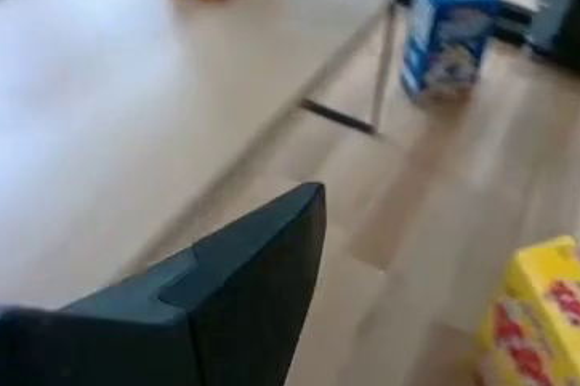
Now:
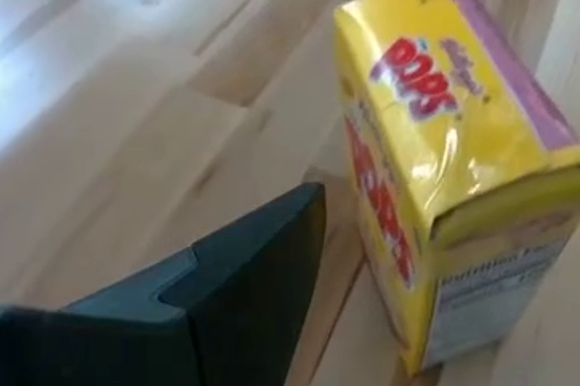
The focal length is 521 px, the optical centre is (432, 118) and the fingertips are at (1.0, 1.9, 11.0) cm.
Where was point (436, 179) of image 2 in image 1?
out of view
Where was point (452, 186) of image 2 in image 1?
out of view
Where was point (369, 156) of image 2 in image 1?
[518, 330]
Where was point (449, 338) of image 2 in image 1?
out of view
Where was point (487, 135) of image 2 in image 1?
out of view
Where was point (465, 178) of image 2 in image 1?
out of view
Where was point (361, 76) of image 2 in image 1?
[534, 294]
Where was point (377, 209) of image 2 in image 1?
[519, 360]
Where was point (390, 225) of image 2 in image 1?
[534, 373]
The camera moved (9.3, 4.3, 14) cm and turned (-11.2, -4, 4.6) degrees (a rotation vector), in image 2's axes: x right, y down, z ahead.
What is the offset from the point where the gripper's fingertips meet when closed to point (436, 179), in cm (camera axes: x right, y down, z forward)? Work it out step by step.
Match in image 1: out of view, so can't triangulate
Estimated depth ≈ 10.5 cm
Right of the camera = (x - centre x) * depth / focal length = (436 - 432) * 10.5 / 521 = 0.1 cm
Down from the camera = (y - centre y) * depth / focal length = (179 - 118) * 10.5 / 521 = 1.2 cm
From the fingertips = (right, down, depth) - fingertips = (0.1, 1.2, 10.5) - (1.0, 1.9, 11.0) = (-0.9, -0.7, -0.5) cm
Between the fingers? yes
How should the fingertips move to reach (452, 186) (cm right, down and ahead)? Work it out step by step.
Match in image 1: out of view, so can't triangulate
Estimated depth ≈ 10.4 cm
Right of the camera = (x - centre x) * depth / focal length = (452 - 432) * 10.4 / 521 = 0.4 cm
Down from the camera = (y - centre y) * depth / focal length = (186 - 118) * 10.4 / 521 = 1.4 cm
From the fingertips = (right, down, depth) - fingertips = (0.4, 1.4, 10.4) - (1.0, 1.9, 11.0) = (-0.6, -0.5, -0.6) cm
Between the fingers? yes
